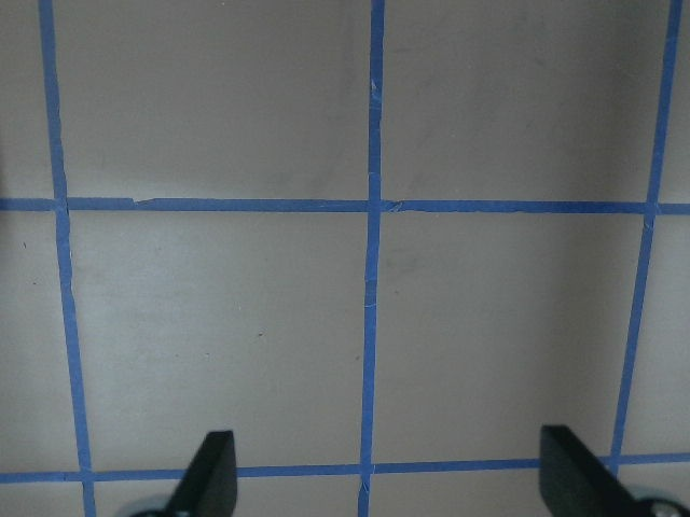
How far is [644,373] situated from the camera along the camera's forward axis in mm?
464

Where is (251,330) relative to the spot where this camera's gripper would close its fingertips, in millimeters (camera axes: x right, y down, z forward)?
(-93, 3, 267)

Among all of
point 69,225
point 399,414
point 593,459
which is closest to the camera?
point 593,459

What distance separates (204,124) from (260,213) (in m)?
0.08

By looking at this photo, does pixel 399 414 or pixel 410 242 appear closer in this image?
pixel 410 242

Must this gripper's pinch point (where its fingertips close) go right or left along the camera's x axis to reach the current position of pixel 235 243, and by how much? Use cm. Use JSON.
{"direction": "left", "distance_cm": 10.3}

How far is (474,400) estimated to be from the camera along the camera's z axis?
0.46m

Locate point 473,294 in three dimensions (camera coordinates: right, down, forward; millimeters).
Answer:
(110, 31, 436)

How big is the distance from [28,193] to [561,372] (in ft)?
1.56

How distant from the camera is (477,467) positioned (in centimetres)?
47.1

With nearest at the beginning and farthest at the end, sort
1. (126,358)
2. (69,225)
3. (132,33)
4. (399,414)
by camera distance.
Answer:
(132,33) → (69,225) → (126,358) → (399,414)

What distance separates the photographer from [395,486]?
1.536ft

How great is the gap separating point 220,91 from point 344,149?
0.10 meters

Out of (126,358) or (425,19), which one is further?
(126,358)

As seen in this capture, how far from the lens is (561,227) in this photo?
0.43 meters

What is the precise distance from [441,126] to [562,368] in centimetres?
24.5

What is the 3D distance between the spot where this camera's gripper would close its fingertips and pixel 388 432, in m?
0.31

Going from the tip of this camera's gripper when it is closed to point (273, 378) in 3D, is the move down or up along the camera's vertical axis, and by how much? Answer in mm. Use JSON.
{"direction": "down", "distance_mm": 47}

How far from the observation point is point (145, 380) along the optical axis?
42.8cm

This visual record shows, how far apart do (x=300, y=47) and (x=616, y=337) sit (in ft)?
1.22

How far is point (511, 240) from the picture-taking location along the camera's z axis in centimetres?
42.8

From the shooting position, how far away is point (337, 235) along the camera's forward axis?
41.6 cm

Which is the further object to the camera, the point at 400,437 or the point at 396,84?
the point at 400,437

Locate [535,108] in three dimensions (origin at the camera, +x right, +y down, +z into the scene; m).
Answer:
(0.153, -0.122, 0.407)

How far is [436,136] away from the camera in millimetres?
406

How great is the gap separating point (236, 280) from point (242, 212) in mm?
57

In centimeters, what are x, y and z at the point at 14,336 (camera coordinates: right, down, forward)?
(-27.4, 6.4, 41.2)
